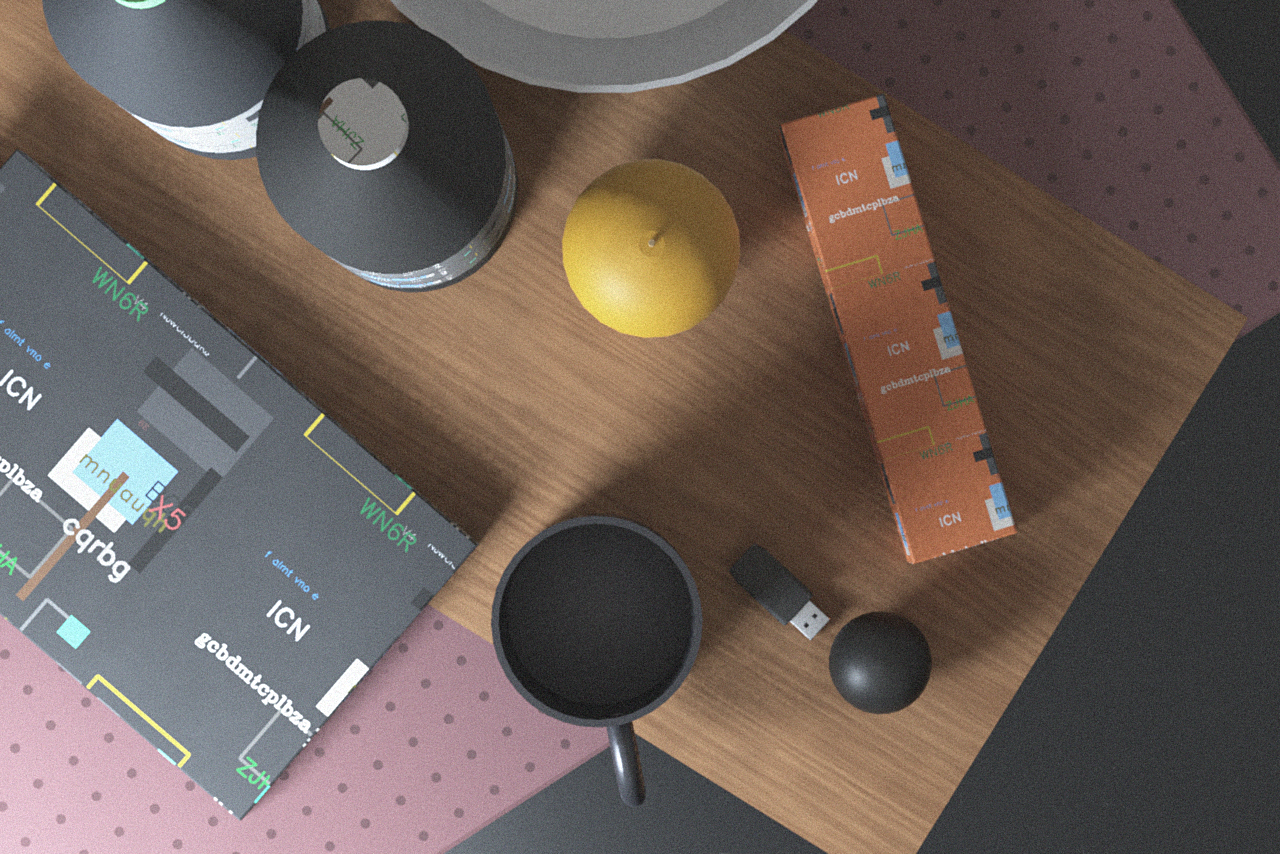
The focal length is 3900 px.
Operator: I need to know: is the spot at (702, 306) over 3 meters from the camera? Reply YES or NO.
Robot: NO
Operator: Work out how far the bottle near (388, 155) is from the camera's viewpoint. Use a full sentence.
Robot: Looking through the camera, the bottle near (388, 155) is about 1.33 meters away.
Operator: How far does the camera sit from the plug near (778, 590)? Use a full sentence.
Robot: The plug near (778, 590) is at a depth of 1.63 meters.
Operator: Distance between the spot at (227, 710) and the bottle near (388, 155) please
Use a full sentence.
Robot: The distance from the spot at (227, 710) to the bottle near (388, 155) is 0.37 meters.
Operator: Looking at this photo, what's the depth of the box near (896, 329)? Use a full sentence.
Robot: The range from the camera to the box near (896, 329) is 1.60 meters.
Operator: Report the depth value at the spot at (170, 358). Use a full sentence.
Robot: The scene depth at the spot at (170, 358) is 1.62 meters.
